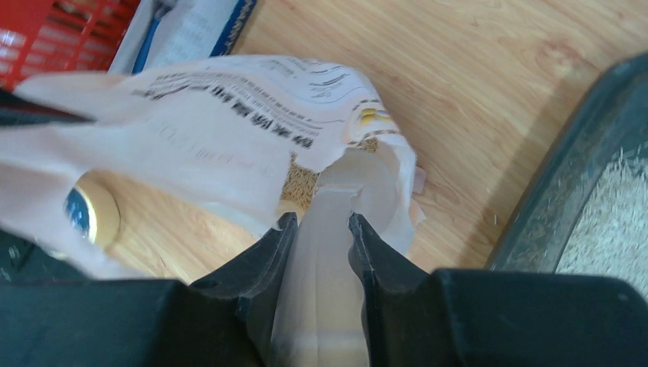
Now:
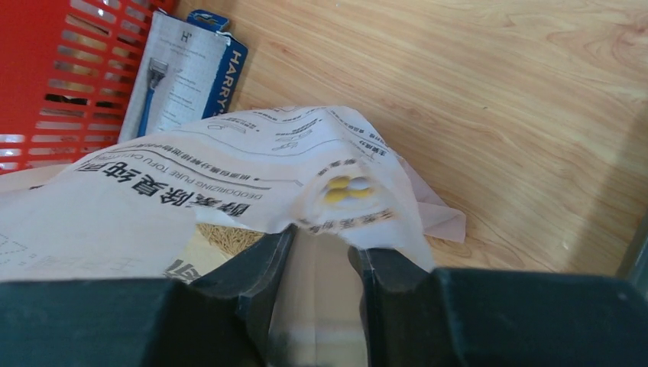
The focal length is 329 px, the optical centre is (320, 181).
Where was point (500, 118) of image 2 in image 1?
[459, 93]
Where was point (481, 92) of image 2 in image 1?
[448, 72]
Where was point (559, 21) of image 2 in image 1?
[508, 29]
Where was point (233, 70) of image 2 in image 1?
[243, 17]
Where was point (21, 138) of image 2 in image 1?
[23, 40]
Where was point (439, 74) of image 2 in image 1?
[420, 53]
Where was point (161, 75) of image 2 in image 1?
[169, 7]
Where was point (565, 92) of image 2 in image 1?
[504, 81]
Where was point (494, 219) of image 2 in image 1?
[443, 168]
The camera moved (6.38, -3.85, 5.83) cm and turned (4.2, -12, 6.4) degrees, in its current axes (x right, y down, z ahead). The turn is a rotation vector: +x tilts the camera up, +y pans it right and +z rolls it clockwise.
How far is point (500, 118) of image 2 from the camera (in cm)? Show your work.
Same point in image 1: (459, 93)
Lens distortion: small
With the camera's turn undone = (459, 93) rotated by (-4.2, 12, -6.4) degrees = (534, 89)
Parallax in x = 534 − 500 = 34 px
Pixels from centre = 534 − 320 = 214 px
Depth = (focal length × move right − pixels from centre × move ahead) / parallax = (329 × 6.38 − 214 × 5.83) / 34 = (2099.02 − 1247.62) / 34 = 851.4 / 34 = 25.0 cm
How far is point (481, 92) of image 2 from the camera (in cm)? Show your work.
Same point in image 1: (448, 72)
Lens distortion: small
With the camera's turn undone = (448, 72) rotated by (-4.2, 12, -6.4) degrees = (518, 69)
Parallax in x = 518 − 481 = 37 px
Pixels from centre = 518 − 320 = 198 px
Depth = (focal length × move right − pixels from centre × move ahead) / parallax = (329 × 6.38 − 198 × 5.83) / 37 = (2099.02 − 1154.34) / 37 = 944.68 / 37 = 25.5 cm
